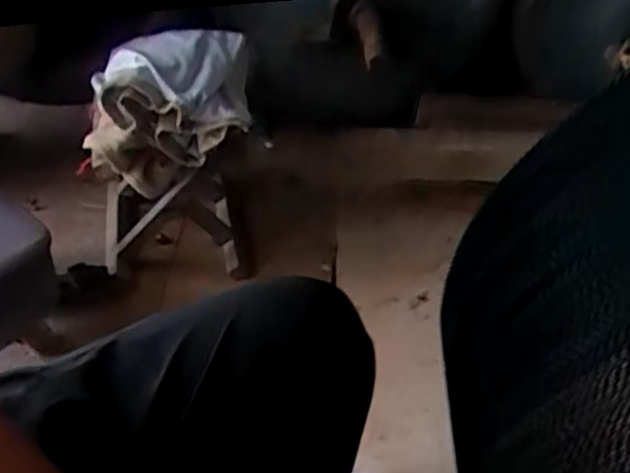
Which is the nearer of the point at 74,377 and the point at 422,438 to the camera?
the point at 74,377

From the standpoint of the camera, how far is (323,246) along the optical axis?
1367 millimetres

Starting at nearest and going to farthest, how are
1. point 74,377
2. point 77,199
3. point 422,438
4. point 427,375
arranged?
point 74,377 < point 422,438 < point 427,375 < point 77,199

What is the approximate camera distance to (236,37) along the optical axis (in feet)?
3.607

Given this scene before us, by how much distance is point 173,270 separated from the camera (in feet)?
3.874

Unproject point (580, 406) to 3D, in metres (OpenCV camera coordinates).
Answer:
(0.160, 0.103, 0.405)

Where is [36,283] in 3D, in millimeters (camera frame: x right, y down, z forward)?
(-422, 71, 1015)

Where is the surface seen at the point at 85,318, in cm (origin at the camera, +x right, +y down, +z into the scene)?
(-37.2, 13.3, 108.9)

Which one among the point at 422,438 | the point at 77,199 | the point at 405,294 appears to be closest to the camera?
the point at 422,438

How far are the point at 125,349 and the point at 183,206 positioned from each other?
2.423ft

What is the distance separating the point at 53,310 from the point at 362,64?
69.8 cm

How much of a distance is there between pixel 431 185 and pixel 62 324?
2.364ft

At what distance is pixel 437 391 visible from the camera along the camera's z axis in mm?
1037

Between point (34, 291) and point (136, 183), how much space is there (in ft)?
0.774

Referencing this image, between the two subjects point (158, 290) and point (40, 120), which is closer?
point (158, 290)

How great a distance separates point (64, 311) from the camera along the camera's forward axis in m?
1.094

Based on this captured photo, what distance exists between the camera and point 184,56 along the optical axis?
3.351 feet

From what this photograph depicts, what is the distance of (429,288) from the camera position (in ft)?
3.989

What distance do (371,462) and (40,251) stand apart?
575 millimetres

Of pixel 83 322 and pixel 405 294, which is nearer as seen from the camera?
pixel 83 322

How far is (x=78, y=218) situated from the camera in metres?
1.311

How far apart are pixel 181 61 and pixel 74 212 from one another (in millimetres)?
464

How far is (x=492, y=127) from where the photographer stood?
1189mm
